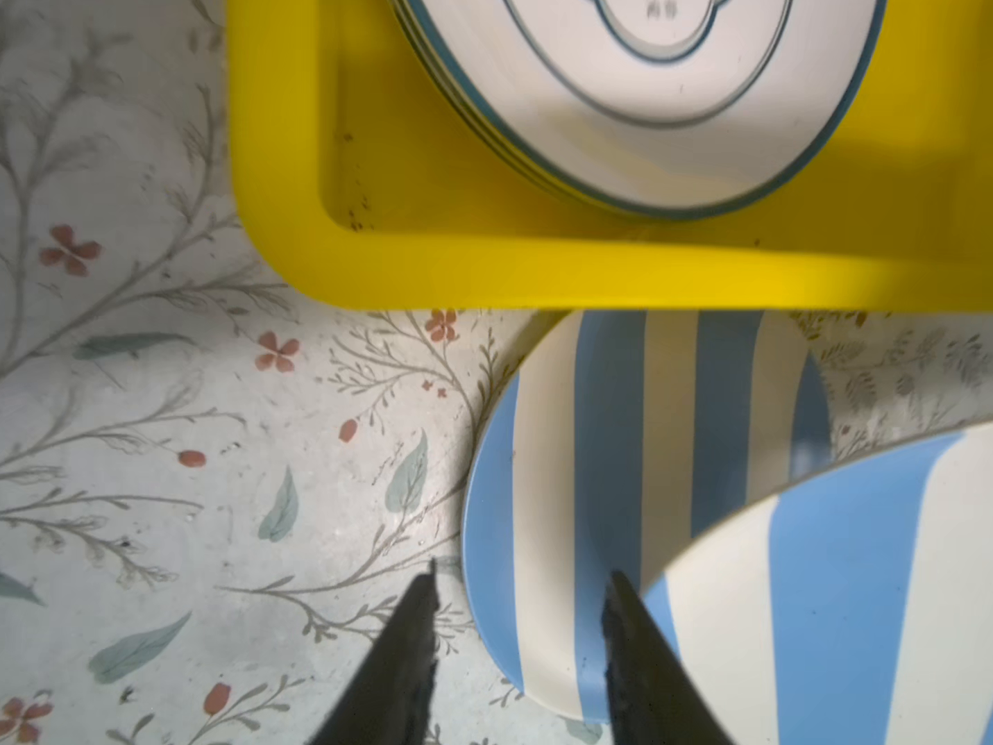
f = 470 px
**What depth would a depth sensor at the camera report for the blue-white striped plate at pixel (661, 414)?
[A] 21.1 cm
[B] 10.5 cm
[C] 5.2 cm**
[A]

**Determine the vertical component, in the gripper camera image, of the yellow plastic bin at pixel (989, 186)'s offset from the gripper's pointing line.
[A] down 4.0 cm
[B] up 4.0 cm**
[B]

**Is the yellow plastic bin at pixel (989, 186) on the left or right of the gripper as seen in the photo?
[A] left
[B] right**
[B]

**How far forward is the yellow plastic bin at pixel (989, 186), measured from the fingertips along where the gripper points?
[A] 11.1 cm
[B] 19.9 cm
[C] 6.2 cm
[D] 35.6 cm**
[B]

